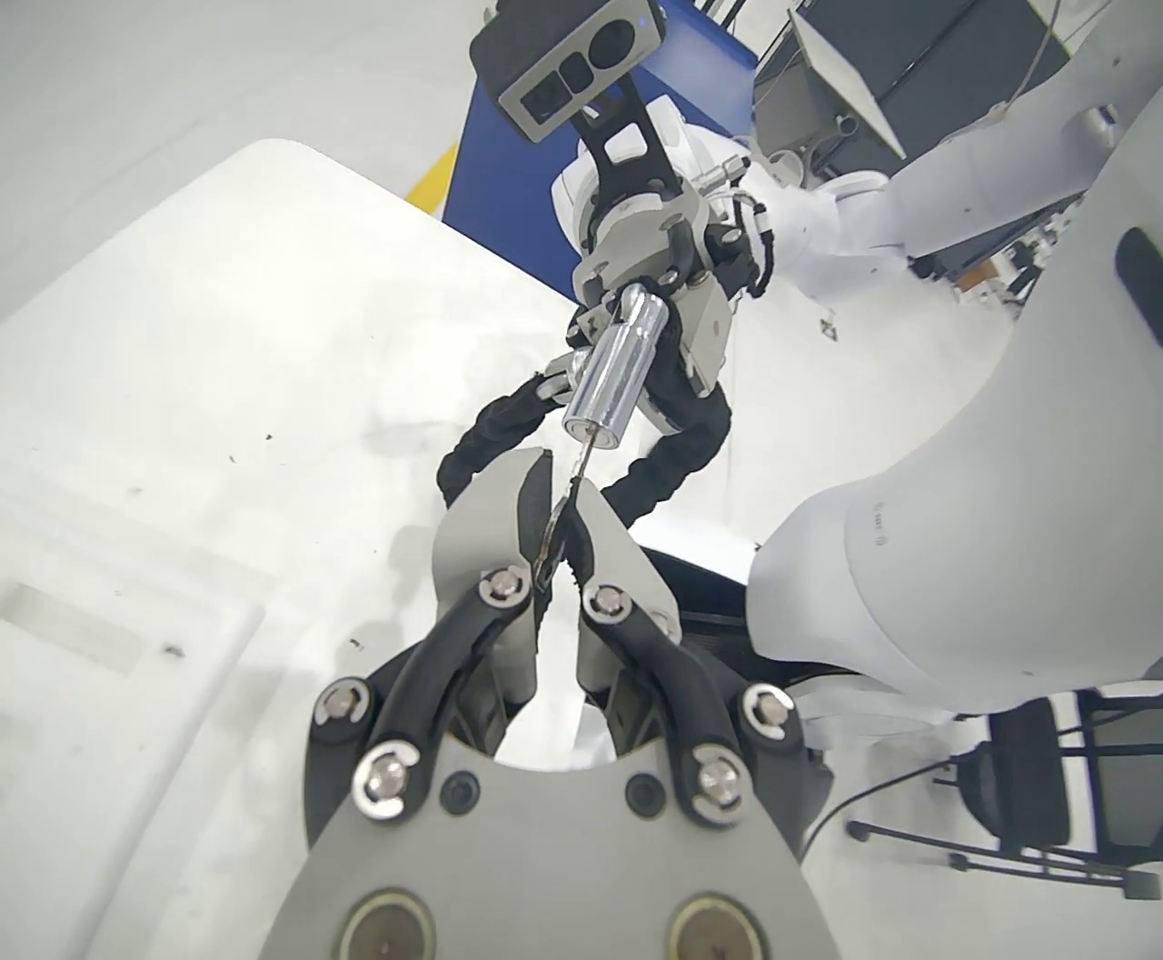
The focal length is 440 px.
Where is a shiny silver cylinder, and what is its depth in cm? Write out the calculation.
Position in the image: (607, 391)
Opposite edges: (590, 355), (645, 377)
Size in the image = sqrt((645 - 590)^2 + (377 - 355)^2) = 59 px
Real size: about 1.7 cm
Distance = focal length * real size / size in the image = 440 * 1.7 / 59 = 12.7 cm
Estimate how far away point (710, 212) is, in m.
0.19
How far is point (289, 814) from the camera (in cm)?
28.6
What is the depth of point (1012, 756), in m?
0.98
